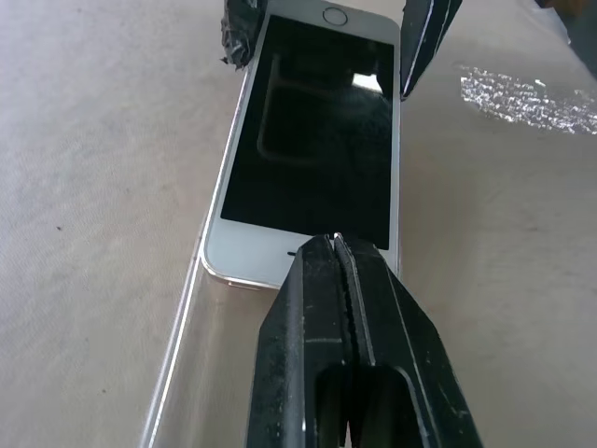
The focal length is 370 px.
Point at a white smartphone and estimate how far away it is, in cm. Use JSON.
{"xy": [312, 162], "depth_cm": 11.3}
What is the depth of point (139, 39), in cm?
16.1
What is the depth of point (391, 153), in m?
0.120
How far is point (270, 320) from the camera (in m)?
0.067
